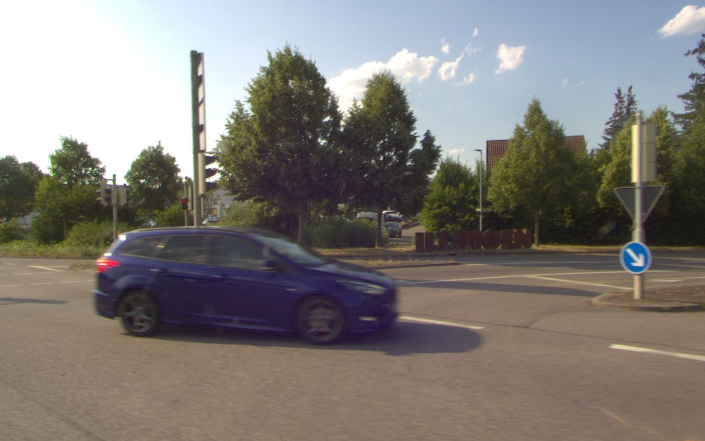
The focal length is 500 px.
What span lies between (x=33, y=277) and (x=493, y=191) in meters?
23.9

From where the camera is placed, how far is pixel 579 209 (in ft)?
93.1

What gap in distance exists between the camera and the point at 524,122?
29428mm

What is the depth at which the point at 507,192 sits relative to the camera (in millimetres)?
28464

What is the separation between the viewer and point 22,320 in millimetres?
7952

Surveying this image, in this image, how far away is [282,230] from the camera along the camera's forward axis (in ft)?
109

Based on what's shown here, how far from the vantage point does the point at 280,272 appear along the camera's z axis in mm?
6349

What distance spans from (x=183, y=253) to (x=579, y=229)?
3217cm

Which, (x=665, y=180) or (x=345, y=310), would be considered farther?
(x=665, y=180)

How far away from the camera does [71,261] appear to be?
2111 centimetres

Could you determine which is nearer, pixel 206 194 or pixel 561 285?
pixel 561 285

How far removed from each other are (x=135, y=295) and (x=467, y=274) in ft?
37.0

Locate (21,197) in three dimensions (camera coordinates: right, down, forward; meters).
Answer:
(-34.15, -2.28, 50.32)

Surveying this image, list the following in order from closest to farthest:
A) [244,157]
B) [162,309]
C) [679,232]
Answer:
[162,309], [244,157], [679,232]

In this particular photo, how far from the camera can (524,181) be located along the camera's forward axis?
29340mm

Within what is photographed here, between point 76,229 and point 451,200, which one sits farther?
point 451,200

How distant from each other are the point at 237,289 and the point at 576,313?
5958 millimetres

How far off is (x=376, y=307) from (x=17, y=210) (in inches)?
2205

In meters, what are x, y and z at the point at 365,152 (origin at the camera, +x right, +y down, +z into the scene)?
(0.63, -3.29, 25.35)

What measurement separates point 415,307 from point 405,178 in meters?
17.5

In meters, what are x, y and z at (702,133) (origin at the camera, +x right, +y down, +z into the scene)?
(21.12, -5.07, 31.10)

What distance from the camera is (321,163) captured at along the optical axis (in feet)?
76.2

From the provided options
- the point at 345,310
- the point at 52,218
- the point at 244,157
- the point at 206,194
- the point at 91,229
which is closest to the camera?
the point at 345,310
